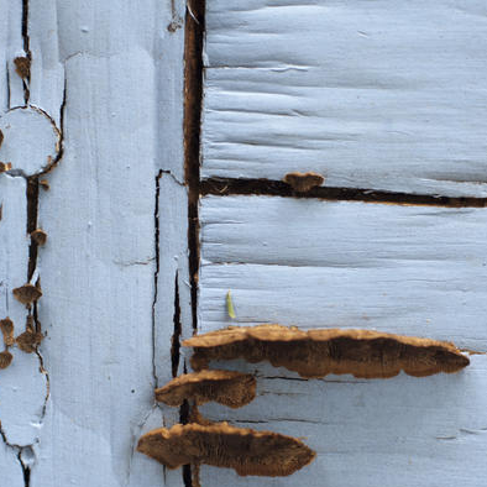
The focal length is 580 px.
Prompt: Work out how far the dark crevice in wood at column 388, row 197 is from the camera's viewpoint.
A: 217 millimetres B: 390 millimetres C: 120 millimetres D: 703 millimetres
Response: C

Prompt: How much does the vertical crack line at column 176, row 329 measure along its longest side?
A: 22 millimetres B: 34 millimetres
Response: A

